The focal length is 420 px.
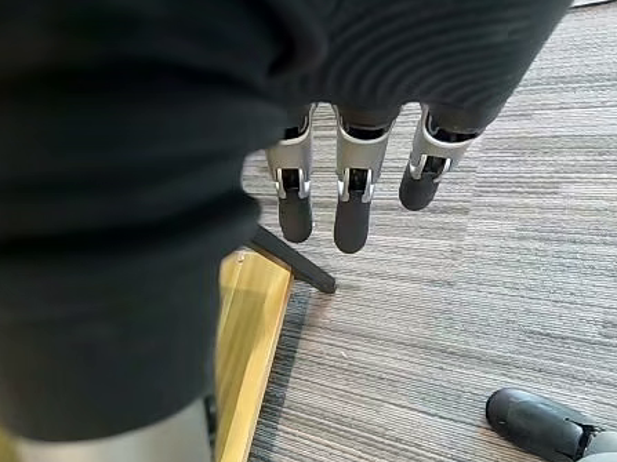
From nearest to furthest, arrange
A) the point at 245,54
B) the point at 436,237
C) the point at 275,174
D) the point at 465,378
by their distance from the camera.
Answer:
the point at 245,54, the point at 275,174, the point at 465,378, the point at 436,237

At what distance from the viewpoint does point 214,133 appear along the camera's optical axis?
0.053 meters

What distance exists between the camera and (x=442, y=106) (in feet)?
0.293

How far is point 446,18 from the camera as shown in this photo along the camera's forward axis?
62 mm

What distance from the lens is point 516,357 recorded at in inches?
20.33

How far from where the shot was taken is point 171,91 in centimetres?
4.8

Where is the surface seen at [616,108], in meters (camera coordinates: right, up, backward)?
(0.426, 0.169, -0.573)

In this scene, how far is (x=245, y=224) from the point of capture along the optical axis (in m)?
0.062

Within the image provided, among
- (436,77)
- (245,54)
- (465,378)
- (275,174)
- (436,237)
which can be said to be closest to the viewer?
(245,54)

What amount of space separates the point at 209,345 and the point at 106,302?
18 mm

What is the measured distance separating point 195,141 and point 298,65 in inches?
0.85

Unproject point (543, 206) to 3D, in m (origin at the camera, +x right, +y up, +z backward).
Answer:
(0.324, 0.034, -0.568)

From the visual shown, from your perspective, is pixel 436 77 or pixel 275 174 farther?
pixel 275 174

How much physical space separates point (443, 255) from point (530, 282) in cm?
11.9

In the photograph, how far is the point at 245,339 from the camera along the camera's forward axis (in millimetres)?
574

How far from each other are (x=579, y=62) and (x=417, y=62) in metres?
0.703

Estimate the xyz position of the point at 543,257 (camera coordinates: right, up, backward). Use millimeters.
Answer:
(313, -35, -545)

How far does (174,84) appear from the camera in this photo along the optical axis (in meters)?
0.048

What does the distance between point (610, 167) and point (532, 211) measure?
0.111m

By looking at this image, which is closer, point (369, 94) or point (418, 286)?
point (369, 94)

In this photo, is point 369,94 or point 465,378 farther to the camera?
point 465,378

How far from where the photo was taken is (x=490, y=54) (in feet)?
0.233

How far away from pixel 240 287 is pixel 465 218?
0.344 m
